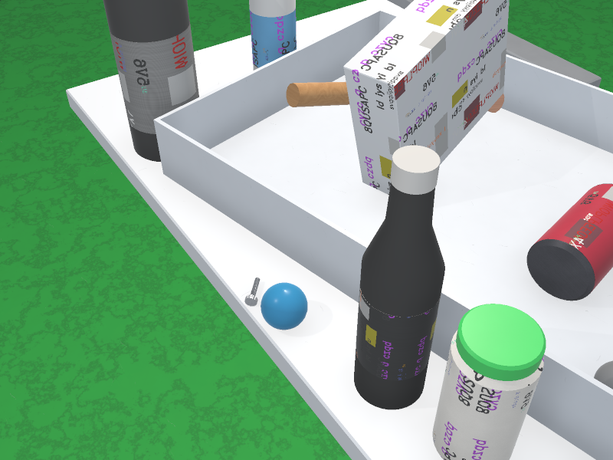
Of the jar and the can, the camera is farther from the can.
A grasp on the ball at column 283, row 306 requires a jaw opening of about 1.6 inches.
From the look of it, the ball at column 283, row 306 is 23.5 inches from the camera.
The 3D distance between the box at column 426, row 80 and the jar at column 488, row 383 comes to 12.4 inches.
The depth of the box is 25.4 inches.
